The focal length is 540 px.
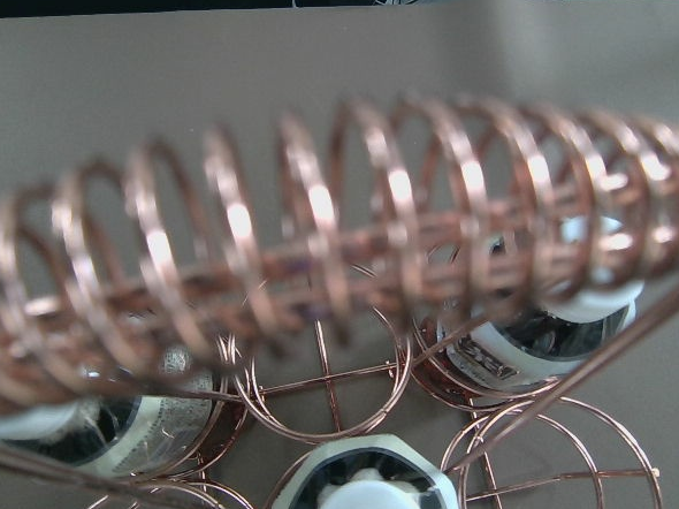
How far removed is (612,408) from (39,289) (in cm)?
40.3

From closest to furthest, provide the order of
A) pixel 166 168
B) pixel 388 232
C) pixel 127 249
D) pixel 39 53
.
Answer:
pixel 388 232 → pixel 127 249 → pixel 166 168 → pixel 39 53

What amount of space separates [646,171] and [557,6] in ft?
1.358

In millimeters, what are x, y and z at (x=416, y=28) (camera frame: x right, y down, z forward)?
(68, -201, 475)

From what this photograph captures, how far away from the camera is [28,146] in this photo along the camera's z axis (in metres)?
0.428

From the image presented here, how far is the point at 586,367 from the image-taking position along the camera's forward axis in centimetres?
22.3

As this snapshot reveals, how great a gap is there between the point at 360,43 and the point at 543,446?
0.352m

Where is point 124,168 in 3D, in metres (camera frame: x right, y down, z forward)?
(-0.165, -0.066, 0.417)

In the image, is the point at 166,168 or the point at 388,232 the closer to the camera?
the point at 388,232

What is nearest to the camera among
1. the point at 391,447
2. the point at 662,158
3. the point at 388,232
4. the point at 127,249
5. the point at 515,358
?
the point at 388,232

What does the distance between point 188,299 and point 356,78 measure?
1.191 ft

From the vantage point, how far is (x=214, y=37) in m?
0.470

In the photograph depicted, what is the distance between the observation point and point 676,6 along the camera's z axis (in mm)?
487

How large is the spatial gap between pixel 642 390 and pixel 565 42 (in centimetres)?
30.2

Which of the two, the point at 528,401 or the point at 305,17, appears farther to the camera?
the point at 305,17

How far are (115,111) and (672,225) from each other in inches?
16.54

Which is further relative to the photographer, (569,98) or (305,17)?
(305,17)

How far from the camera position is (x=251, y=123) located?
436 mm

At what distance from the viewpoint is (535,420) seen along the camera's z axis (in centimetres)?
35.0

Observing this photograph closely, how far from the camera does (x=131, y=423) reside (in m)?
0.223

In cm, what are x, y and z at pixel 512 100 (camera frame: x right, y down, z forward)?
(14.5, -12.8, 44.5)

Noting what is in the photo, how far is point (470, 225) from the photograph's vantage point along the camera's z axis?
138 millimetres

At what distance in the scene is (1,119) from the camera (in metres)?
0.438
